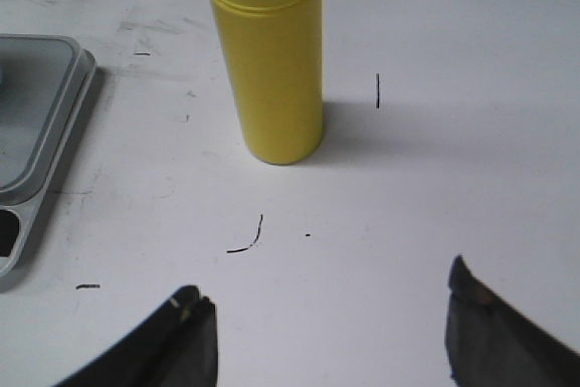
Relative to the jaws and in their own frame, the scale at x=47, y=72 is 211 mm left, 16 mm up and 285 mm forward.
